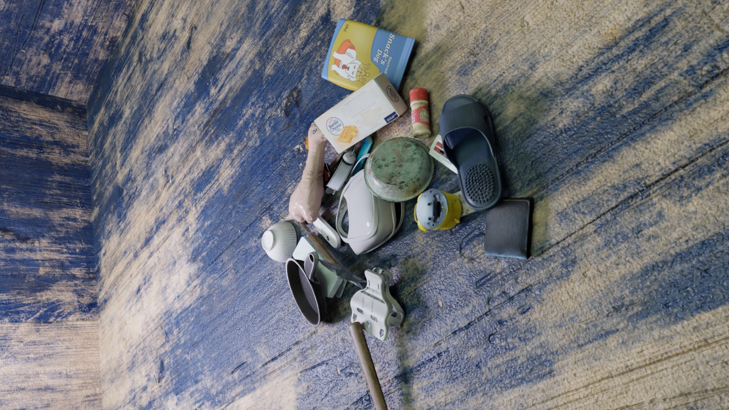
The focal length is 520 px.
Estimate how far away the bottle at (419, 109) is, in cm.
115.2
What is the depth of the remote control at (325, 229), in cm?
135.4
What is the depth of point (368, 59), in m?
1.211
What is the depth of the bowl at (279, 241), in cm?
149.1
